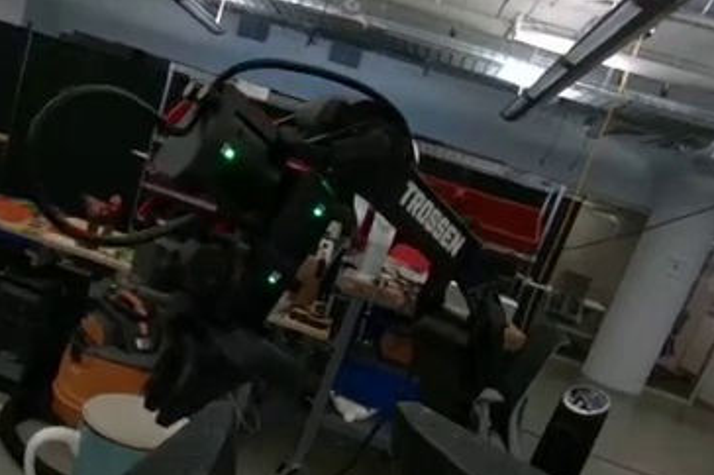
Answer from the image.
[INFO] alignment offset from the gripper axis to the mug near [116, 436]: left 0.127 m, down 0.191 m
[INFO] fingertip approach offset of the mug near [116, 436]: 0.333 m
